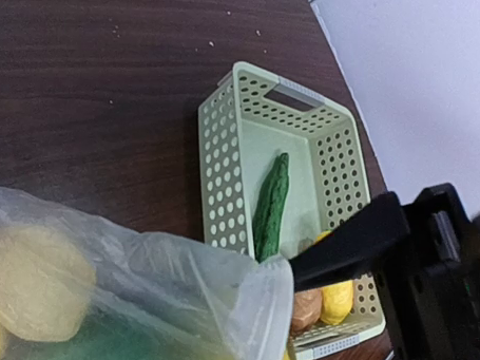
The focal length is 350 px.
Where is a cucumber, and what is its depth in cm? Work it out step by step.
Pixel: (267, 218)
Opposite edges: (256, 205), (282, 209)
Size in pixels = sqrt((282 - 256)^2 + (209 - 205)^2) = 26 px
Real size: about 3.1 cm
Depth = focal length * real size / size in pixels = 350 * 3.1 / 26 = 41.7 cm
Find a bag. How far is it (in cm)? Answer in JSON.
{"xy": [65, 323], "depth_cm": 17.7}
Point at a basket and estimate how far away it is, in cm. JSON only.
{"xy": [261, 116], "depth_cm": 44.1}
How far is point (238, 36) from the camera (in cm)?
48.7
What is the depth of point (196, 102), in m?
0.401
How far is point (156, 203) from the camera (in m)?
0.335
